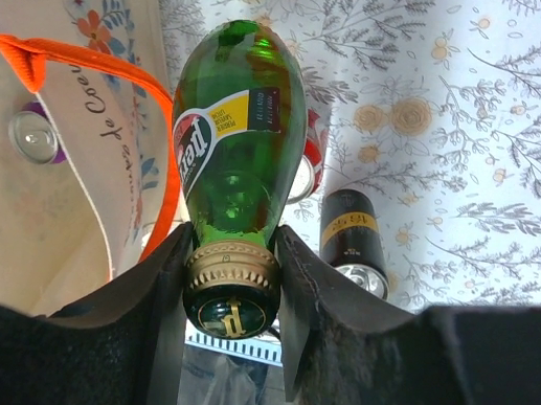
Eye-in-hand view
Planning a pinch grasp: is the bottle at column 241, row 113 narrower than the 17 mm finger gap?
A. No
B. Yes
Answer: A. No
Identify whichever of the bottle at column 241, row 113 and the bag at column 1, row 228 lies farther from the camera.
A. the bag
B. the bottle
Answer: A. the bag
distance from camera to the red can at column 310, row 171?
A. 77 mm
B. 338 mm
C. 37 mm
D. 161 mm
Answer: B. 338 mm
